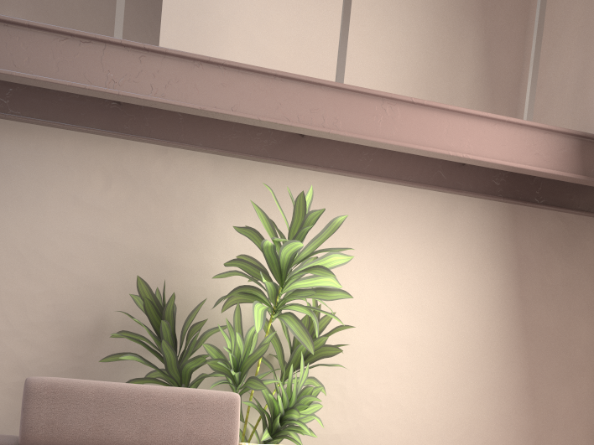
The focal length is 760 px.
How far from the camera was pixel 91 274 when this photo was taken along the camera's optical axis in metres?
3.73

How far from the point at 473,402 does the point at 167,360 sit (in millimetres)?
1752

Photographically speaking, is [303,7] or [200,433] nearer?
[200,433]

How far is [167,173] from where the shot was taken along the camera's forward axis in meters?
3.87

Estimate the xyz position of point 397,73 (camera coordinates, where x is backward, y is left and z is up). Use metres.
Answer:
(-4.27, -0.53, 0.76)

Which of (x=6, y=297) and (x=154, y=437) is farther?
(x=6, y=297)

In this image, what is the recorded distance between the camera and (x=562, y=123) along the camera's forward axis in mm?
3853

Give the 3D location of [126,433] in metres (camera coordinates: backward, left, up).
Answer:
(-2.76, 0.64, -0.77)

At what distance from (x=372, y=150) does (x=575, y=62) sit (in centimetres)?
105

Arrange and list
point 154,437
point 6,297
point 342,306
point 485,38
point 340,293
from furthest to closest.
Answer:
point 485,38
point 342,306
point 6,297
point 340,293
point 154,437

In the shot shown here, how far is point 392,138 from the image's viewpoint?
336cm

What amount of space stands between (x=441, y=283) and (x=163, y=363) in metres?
1.56

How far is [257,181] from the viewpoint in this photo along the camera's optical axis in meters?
3.95

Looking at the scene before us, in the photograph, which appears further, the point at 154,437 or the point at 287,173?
the point at 287,173

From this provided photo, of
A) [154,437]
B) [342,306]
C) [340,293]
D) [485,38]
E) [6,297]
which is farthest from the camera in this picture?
[485,38]

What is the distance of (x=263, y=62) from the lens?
4128mm

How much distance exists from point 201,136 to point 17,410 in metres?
1.57

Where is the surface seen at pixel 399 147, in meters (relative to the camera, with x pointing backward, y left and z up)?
(-3.36, -0.44, 0.31)

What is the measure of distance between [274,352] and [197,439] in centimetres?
109

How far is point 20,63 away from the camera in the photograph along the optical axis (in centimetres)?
310

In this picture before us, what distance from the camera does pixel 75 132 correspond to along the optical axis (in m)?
3.81

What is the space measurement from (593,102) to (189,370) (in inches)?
86.5

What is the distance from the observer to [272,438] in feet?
10.9
